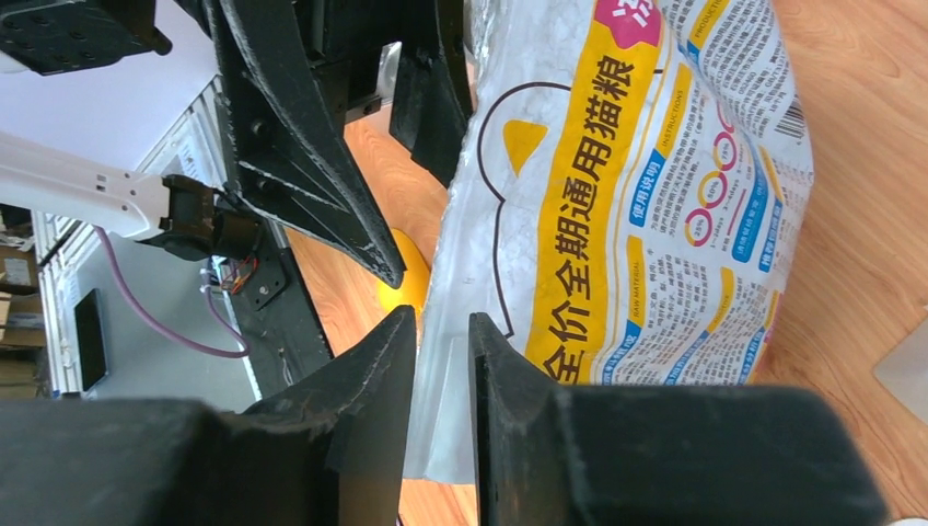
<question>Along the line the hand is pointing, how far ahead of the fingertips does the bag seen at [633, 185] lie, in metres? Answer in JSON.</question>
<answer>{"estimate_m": 0.068}</answer>
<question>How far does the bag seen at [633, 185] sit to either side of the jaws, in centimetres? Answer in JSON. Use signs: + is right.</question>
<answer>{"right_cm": 7.9}</answer>
